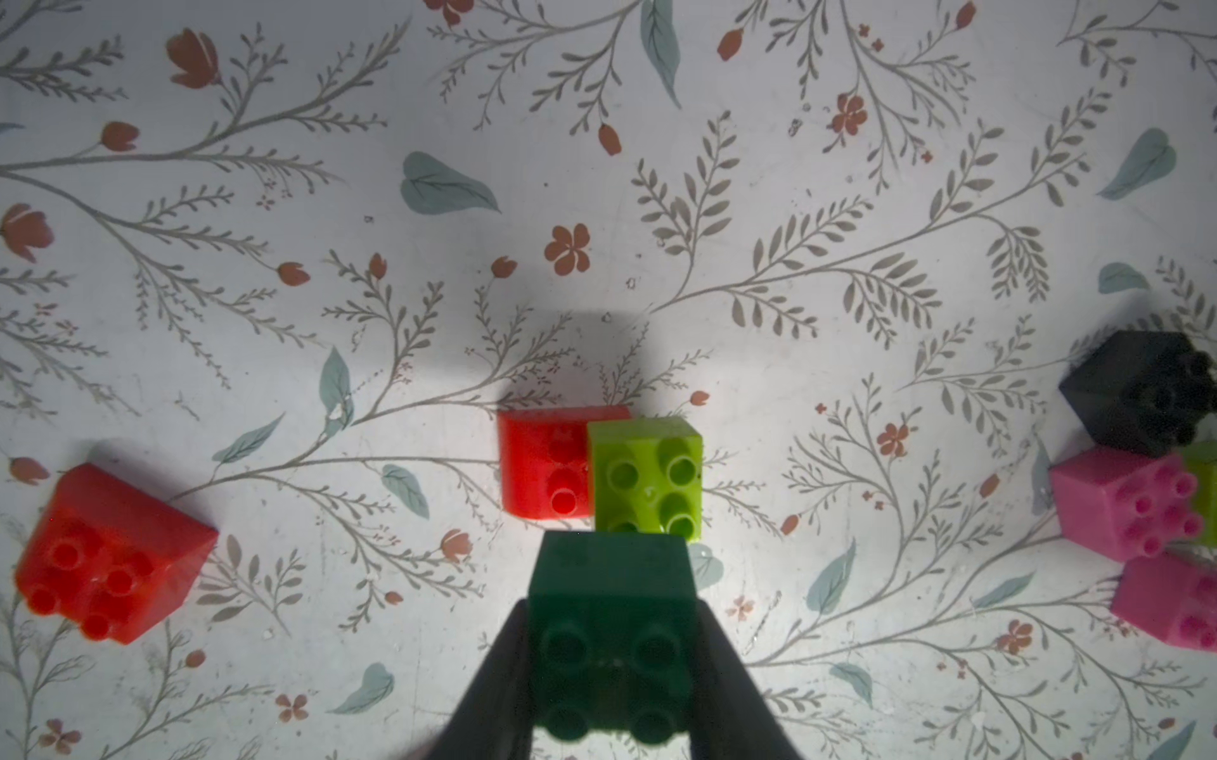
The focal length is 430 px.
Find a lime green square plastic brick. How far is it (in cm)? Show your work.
Location: (644, 455)
Opposite edges: (591, 479), (701, 479)
Size in the image = 701 − 591 = 110 px
Physical size ≈ 3.1 cm
Depth = focal length × physical size / size in the image = 430 × 3.1 / 110 = 12.1 cm
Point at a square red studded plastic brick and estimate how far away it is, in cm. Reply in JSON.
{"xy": [542, 436], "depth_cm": 13.7}
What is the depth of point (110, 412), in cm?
14.5
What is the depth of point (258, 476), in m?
0.152
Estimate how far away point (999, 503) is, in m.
0.176
